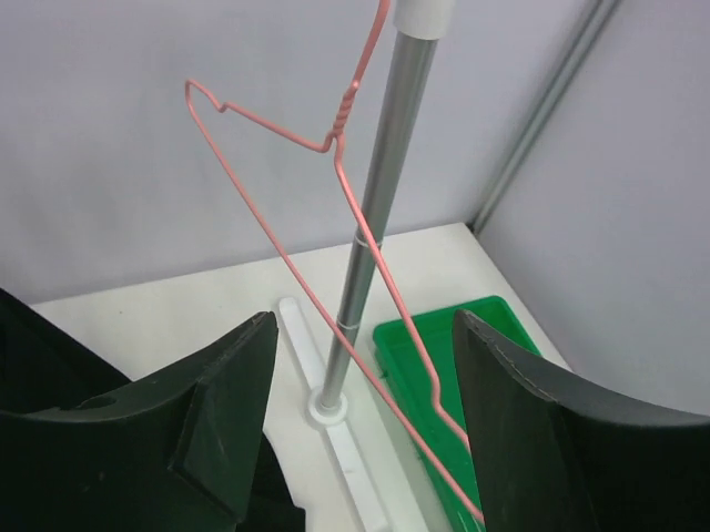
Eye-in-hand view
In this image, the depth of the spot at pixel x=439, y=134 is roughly 28 inches.
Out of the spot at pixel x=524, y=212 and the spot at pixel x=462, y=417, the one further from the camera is the spot at pixel x=524, y=212.
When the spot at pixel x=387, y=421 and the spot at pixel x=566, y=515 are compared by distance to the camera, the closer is the spot at pixel x=566, y=515.
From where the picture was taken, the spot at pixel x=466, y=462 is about 24 inches away.
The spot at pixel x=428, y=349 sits 28 inches from the camera.
